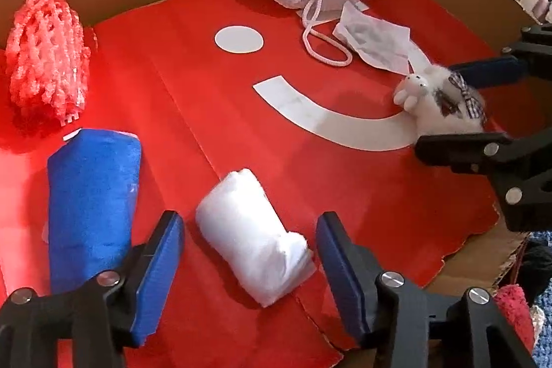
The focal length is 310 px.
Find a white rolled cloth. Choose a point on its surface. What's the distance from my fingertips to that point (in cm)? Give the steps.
Where the fingertips would meet: at (247, 220), depth ≈ 13.1 cm
White rolled cloth: at (256, 250), depth ≈ 10.2 cm
Forward = object depth - fingertip depth = 10.2 - 13.1 = -2.9 cm
Right of the fingertips ≈ 0.3 cm
Down from the fingertips ≈ 0.3 cm
Distance = √(forward² + right² + down²) = √((-2.9)² + 0.3² + 0.3²) = 2.9 cm
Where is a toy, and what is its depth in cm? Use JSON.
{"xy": [441, 99], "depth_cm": 15.4}
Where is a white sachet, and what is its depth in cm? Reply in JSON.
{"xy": [370, 41], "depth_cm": 18.4}
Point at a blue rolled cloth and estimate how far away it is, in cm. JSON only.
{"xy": [96, 206], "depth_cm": 11.5}
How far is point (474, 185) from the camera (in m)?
0.13
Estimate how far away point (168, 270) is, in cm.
9.6
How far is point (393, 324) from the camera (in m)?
0.06
